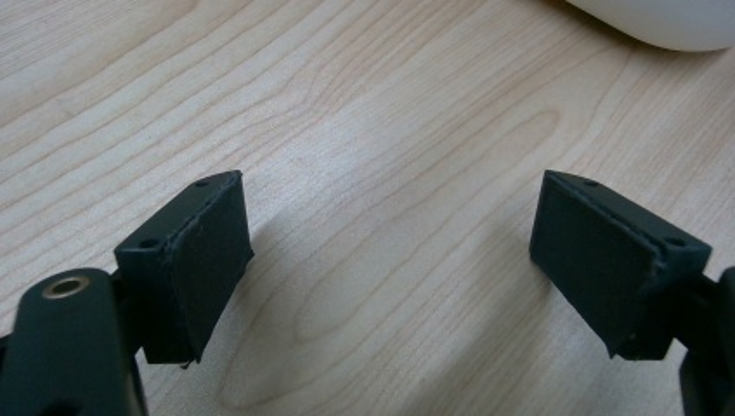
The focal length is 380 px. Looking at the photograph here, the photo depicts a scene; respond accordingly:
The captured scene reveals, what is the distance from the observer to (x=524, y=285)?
0.11m

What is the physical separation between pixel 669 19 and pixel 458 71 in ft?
0.24

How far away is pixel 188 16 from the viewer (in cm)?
14.3

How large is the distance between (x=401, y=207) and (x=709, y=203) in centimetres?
10.0

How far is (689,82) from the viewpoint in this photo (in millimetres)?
139

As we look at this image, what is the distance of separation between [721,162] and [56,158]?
21.9 centimetres

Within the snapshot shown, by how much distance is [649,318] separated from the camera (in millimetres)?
71

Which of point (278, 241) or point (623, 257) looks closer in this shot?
point (623, 257)

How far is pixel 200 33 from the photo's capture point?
0.459ft

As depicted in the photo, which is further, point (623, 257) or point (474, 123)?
point (474, 123)

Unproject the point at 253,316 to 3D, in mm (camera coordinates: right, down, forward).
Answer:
(-31, 30, 104)

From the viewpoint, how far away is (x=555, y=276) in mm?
95

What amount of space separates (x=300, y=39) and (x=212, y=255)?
0.10 meters

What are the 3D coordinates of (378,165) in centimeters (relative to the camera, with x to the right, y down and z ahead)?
(0.4, -1.4, 12.2)

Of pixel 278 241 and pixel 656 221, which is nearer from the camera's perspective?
pixel 656 221

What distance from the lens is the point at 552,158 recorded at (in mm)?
125

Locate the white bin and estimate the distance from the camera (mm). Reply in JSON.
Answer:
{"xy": [659, 23], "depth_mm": 129}

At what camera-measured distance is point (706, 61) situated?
0.468 feet
